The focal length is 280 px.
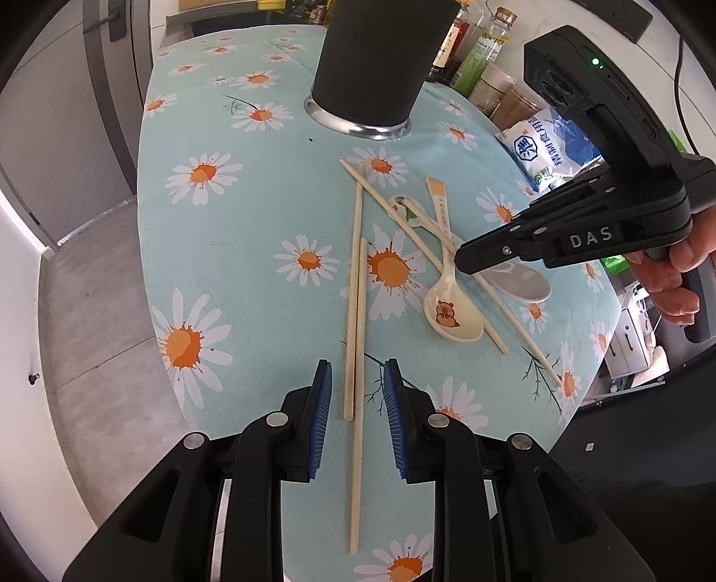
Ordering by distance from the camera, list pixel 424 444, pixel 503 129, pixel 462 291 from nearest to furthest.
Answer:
pixel 424 444 < pixel 462 291 < pixel 503 129

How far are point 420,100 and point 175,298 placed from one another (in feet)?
1.246

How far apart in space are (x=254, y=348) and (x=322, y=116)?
0.737ft

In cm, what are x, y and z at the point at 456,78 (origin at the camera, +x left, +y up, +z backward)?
(-16.8, 38.4, -34.5)

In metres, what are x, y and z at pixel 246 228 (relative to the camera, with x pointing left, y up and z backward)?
(0.074, 0.046, -0.166)

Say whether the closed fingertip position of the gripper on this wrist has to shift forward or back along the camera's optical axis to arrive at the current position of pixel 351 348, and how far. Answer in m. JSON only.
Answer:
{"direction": "forward", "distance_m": 0.021}

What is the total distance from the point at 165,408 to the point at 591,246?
1.169 meters

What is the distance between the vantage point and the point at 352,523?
0.113 meters

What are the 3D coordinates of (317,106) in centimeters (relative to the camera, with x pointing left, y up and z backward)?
(4.2, 19.4, -22.7)

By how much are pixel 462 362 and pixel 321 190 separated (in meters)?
0.156

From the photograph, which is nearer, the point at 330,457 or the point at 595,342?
the point at 330,457

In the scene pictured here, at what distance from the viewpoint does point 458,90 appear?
1.168 feet

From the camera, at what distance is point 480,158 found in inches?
10.97

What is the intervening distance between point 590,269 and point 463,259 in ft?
0.815

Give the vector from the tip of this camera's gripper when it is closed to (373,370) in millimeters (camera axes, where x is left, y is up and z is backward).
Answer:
(-8, -5, -21)

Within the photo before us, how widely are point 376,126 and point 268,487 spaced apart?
282mm

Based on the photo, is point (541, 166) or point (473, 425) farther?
point (541, 166)

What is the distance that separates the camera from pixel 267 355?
0.140 metres

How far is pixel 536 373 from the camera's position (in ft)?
0.588

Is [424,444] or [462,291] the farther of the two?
[462,291]

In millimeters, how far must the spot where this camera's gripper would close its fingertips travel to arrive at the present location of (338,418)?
30

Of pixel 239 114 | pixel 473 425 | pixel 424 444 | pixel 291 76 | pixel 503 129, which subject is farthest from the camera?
pixel 503 129

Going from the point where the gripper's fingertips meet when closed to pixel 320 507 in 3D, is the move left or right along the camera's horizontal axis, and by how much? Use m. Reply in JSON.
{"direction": "left", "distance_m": 0.020}

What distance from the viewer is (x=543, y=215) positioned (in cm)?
14.8

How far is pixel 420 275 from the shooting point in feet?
0.606

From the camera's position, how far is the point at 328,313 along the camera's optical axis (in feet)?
0.518

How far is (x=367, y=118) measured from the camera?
222 mm
